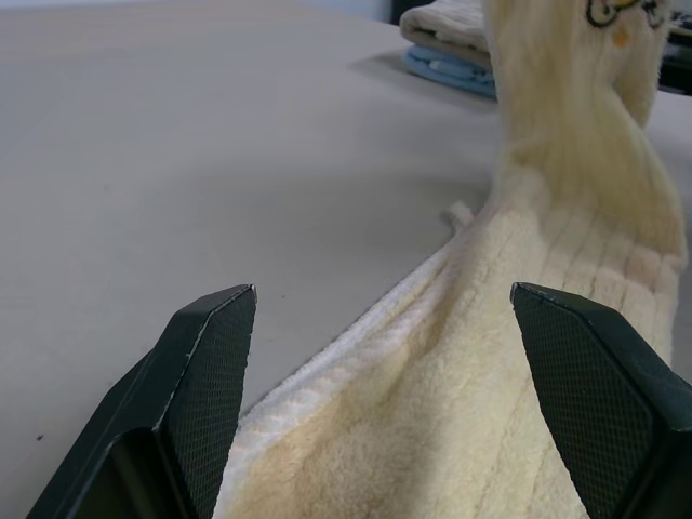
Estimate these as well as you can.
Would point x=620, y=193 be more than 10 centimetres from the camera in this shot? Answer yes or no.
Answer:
Yes
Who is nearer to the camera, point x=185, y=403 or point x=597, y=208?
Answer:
point x=185, y=403
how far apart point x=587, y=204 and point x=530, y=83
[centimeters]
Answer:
7.7
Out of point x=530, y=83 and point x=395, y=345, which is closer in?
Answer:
point x=395, y=345
